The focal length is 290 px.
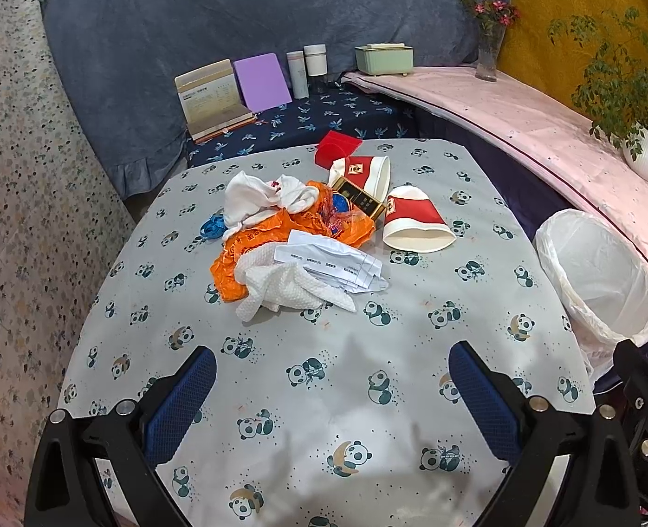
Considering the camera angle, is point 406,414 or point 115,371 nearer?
point 406,414

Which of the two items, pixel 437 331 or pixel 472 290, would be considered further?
pixel 472 290

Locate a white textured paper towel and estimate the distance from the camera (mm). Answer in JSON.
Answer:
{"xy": [283, 290], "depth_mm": 291}

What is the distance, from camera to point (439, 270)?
0.315 m

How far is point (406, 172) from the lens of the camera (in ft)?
1.496

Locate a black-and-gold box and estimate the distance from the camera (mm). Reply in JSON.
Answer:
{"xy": [362, 199], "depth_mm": 366}

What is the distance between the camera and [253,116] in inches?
32.31

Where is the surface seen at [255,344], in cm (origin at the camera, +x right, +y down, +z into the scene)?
(-7.2, 8.5, 28.5)

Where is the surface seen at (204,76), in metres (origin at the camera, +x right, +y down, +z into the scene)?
(-0.408, -0.630, 0.752)

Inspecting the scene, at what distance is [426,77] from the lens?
836 millimetres

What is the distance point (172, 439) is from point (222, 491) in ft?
0.622

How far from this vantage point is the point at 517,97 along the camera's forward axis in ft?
2.300

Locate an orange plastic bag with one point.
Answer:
(227, 272)

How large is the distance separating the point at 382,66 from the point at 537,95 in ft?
2.113

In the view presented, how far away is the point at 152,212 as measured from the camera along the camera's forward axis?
507 mm

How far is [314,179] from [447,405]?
399 mm

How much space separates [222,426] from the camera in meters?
0.228

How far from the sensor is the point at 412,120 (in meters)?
0.831

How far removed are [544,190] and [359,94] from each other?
28.75 inches

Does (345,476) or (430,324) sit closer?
(345,476)
